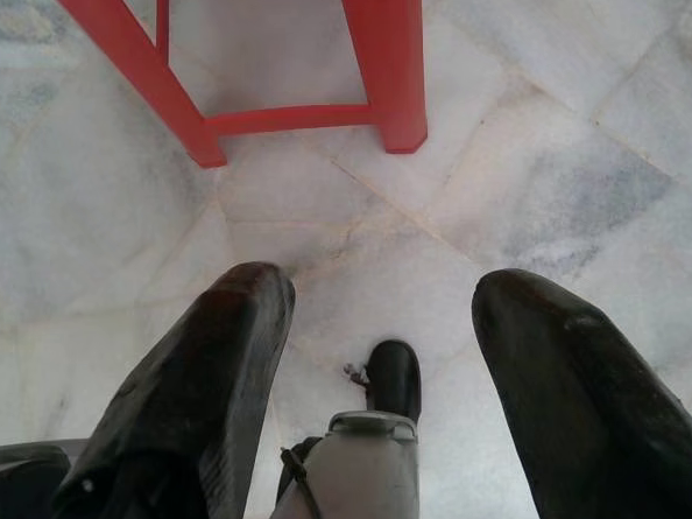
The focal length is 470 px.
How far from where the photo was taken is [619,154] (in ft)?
2.051

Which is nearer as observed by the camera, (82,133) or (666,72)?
(666,72)

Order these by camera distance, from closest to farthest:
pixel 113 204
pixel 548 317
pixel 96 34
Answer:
pixel 548 317 < pixel 96 34 < pixel 113 204

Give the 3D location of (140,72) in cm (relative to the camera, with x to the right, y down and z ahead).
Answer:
(-19.4, -17.6, 43.5)

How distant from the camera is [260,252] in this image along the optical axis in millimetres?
662

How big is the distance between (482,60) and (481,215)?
0.221 metres

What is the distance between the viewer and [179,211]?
0.678 meters

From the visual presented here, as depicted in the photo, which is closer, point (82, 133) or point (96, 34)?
point (96, 34)

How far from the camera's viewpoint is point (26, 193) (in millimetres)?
705

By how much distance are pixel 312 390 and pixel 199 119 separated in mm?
379

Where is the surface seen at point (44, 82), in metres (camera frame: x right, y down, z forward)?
(-0.467, -0.274, 0.713)

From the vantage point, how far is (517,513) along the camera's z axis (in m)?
0.606

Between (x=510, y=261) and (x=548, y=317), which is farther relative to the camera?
(x=510, y=261)

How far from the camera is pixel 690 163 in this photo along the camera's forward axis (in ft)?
2.027

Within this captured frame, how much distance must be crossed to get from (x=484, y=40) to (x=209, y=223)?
1.546 ft

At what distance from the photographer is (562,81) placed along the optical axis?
63.8 cm

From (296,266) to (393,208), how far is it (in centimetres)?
15.8

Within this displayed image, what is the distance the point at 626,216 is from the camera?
619 millimetres

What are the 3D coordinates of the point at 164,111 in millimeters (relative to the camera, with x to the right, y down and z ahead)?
(-200, -163, 509)

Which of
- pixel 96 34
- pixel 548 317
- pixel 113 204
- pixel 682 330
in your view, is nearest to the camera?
pixel 548 317

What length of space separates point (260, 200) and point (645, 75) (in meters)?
0.563

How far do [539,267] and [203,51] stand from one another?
577mm

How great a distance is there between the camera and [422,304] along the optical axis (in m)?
0.635
